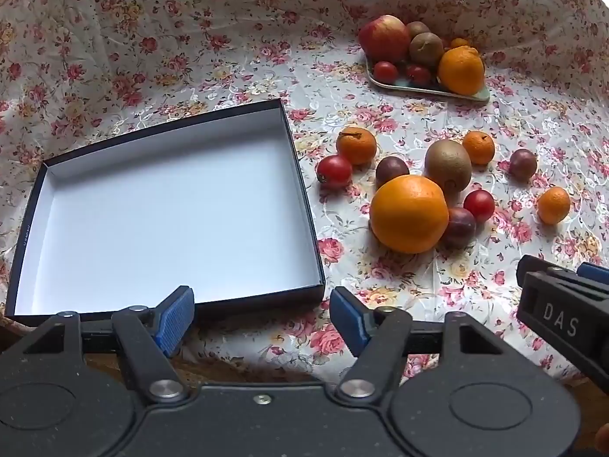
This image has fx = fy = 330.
1. Please work out how wide the cherry tomato at 334,171 is.
Approximately 0.03 m
2. what depth is the box at
Approximately 0.33 m
